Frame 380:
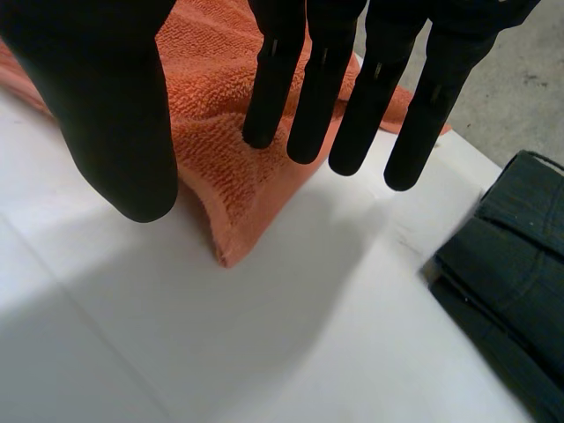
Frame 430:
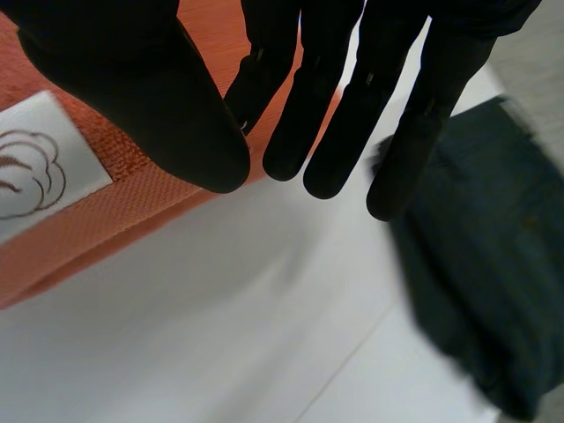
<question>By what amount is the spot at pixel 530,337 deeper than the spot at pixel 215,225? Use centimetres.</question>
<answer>3.5 cm</answer>
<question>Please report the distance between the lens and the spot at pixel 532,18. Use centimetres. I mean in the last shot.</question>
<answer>50.0 cm</answer>
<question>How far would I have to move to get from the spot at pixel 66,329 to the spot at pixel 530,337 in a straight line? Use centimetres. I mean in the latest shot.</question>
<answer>30.9 cm</answer>
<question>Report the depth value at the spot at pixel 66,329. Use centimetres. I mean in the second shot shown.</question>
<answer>18.3 cm</answer>
